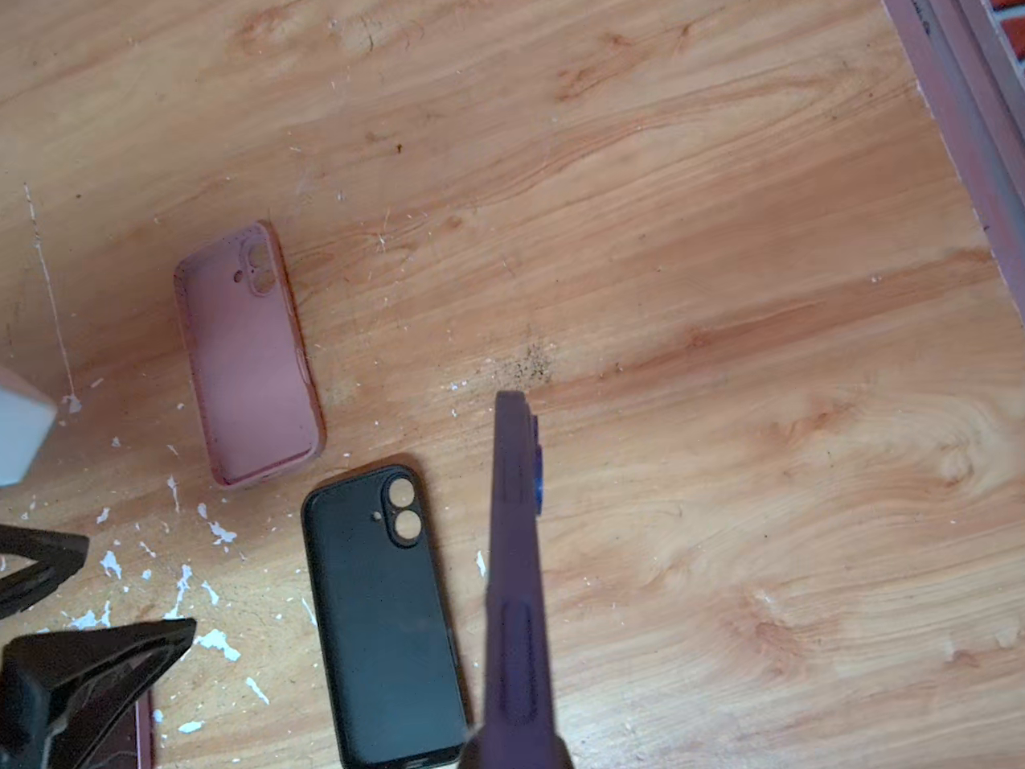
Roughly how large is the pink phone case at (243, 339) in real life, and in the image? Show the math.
Real size ≈ 15.4 cm
Opposite edges: (222, 239), (273, 475)
Size in the image = √((273 − 222)² + (475 − 239)²) = 241 px
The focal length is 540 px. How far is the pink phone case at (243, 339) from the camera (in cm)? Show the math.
Distance = focal length × real size ÷ size in the image = 540 × 15.4 ÷ 241 = 34.5 cm
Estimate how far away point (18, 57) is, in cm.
41.8
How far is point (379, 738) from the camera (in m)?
0.291
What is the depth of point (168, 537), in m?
0.336
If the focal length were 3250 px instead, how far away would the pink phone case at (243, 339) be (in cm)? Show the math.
Distance = focal length × real size ÷ size in the image = 3250 × 15.4 ÷ 241 = 207.7 cm
